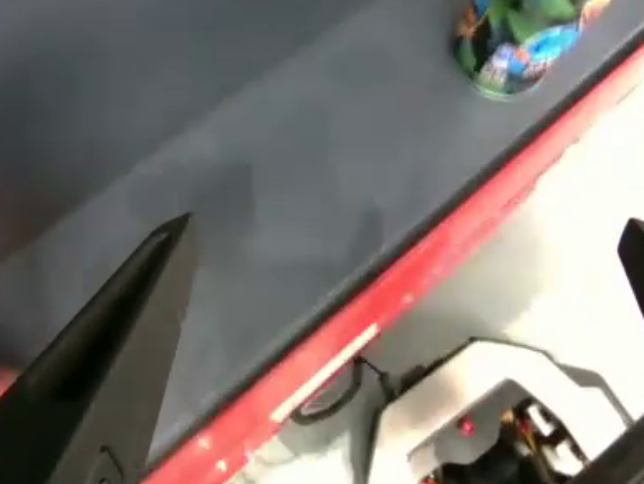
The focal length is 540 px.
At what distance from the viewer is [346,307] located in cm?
30.9

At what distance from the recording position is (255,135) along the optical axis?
336 mm

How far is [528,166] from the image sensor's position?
0.344 metres

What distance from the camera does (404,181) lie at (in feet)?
1.077

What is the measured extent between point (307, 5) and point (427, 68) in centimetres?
9.0

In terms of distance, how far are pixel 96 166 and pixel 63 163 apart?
0.061ft

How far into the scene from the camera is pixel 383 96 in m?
0.345

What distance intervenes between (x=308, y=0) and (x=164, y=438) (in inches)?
11.04

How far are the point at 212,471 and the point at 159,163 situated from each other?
177 mm

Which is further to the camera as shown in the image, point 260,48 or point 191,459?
point 260,48

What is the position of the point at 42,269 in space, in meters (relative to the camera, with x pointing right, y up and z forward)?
(-0.152, -0.015, 0.313)

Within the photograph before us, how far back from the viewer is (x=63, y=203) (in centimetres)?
32.3

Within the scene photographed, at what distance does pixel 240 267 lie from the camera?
31.3 centimetres

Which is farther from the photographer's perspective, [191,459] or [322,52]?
[322,52]

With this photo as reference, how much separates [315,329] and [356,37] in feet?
0.626

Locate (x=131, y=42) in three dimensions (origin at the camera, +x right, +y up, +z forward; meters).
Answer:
(-0.116, 0.123, 0.352)

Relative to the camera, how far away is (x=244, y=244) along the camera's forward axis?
31.7 centimetres

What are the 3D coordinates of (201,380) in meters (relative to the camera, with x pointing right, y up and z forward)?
(-0.063, -0.074, 0.295)

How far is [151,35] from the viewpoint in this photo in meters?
0.353

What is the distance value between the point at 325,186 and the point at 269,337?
0.095 meters

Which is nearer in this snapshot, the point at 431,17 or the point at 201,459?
the point at 201,459
